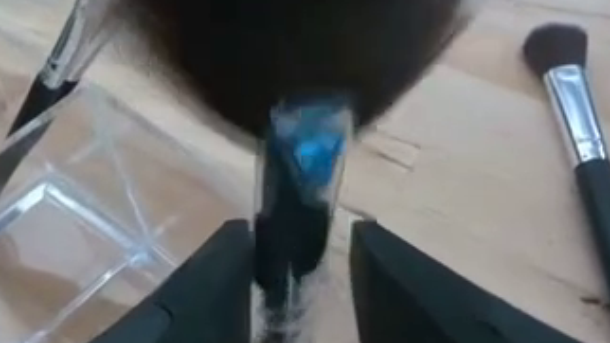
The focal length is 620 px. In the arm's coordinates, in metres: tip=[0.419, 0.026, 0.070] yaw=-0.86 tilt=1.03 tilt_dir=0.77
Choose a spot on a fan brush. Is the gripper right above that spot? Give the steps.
Fan brush: pixel (288, 2)
Where the gripper would land: (302, 241)
Offset right in the image ≈ 0.000 m
Offset up in the image ≈ 0.018 m
Image right, in the arm's axes = (cos(yaw), sin(yaw)) = (cos(-0.86), sin(-0.86)) = (0.652, -0.758)
Image up, in the arm's axes = (-sin(yaw), cos(yaw)) = (0.758, 0.652)
Move = offset right × image right + offset up × image up = 0.000 × (0.652, -0.758) + 0.018 × (0.758, 0.652) = (0.014, 0.012) m
Goal = tip + move = (0.419, 0.026) + (0.014, 0.012) = (0.433, 0.038) m
Length of the move = √(0.014² + 0.012²) = 0.018 m
Lined up (within 0.02 m)? 0.018 < 0.02, so yes
